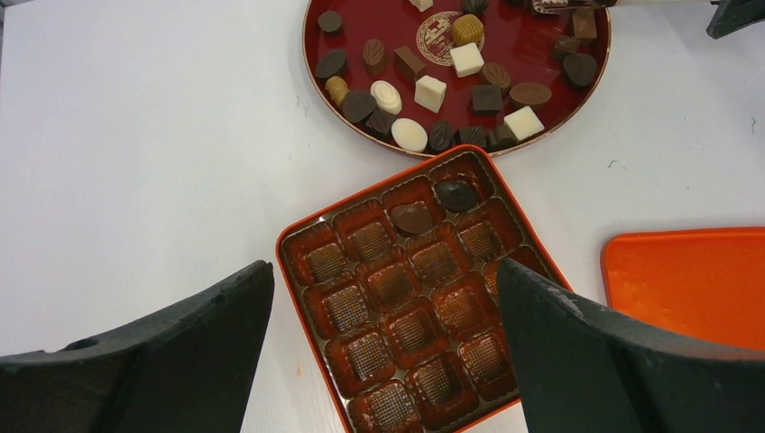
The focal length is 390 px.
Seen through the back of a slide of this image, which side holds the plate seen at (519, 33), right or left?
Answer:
left
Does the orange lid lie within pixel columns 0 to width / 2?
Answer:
no
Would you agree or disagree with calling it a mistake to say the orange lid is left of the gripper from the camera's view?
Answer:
agree
